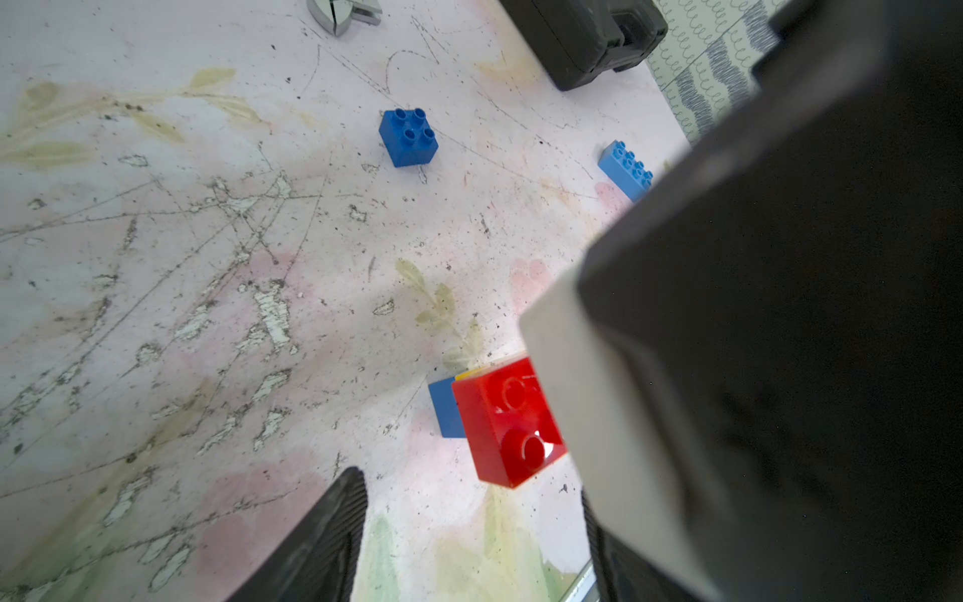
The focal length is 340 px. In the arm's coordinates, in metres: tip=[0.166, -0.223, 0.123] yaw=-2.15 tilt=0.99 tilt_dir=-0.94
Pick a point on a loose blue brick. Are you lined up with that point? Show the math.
Loose blue brick: pixel (408, 135)
Where the gripper would land if lowered vertically: (377, 471)
Offset right in the image ≈ -0.009 m (measured in the arm's xy plane; from this camera angle, the point appears right of the landing spot)
Offset up in the image ≈ 0.203 m
Image right, in the arm's axes = (cos(yaw), sin(yaw)) = (cos(-2.15), sin(-2.15)) = (-0.547, -0.837)
Image up, in the arm's axes = (-sin(yaw), cos(yaw)) = (0.837, -0.547)
Move = offset right × image right + offset up × image up = -0.009 × (-0.547, -0.837) + 0.203 × (0.837, -0.547) = (0.175, -0.104) m
New position = tip + move = (0.166, -0.223) + (0.175, -0.104) = (0.341, -0.327) m
Distance to move = √(0.175² + (-0.104)²) = 0.204 m
Lined up (within 0.02 m)? 0.204 ≥ 0.02, so no
